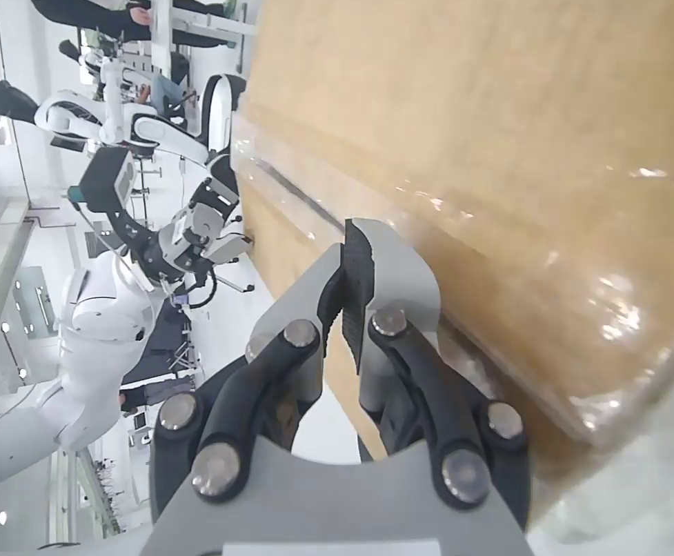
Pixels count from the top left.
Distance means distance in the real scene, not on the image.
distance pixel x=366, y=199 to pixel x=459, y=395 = 9.7 cm
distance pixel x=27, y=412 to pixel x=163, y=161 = 463.3 cm
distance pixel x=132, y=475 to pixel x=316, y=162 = 710.2 cm
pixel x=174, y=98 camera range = 336.7 cm
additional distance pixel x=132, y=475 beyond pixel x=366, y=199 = 540.8 cm
